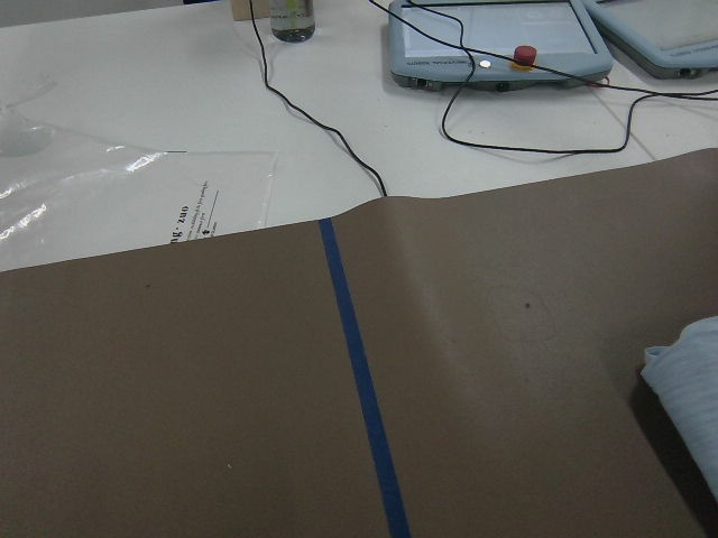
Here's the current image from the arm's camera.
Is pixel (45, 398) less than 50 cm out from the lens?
Yes
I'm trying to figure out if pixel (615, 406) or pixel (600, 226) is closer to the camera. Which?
pixel (615, 406)
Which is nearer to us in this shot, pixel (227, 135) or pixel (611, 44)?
pixel (227, 135)
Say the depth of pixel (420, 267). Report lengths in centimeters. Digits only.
37.5
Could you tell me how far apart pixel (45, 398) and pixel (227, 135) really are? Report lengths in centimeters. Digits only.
42.5
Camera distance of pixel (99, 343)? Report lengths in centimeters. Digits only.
34.2
